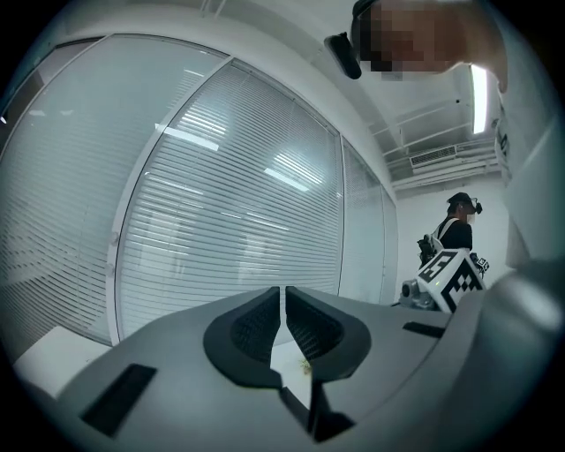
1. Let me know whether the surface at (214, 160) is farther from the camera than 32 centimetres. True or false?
True
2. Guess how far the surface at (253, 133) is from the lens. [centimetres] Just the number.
55.0
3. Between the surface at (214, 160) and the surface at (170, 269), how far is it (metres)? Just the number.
0.414
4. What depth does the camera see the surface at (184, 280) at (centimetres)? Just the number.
35.8
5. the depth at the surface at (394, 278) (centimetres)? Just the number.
182.4
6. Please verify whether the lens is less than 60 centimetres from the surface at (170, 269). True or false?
True
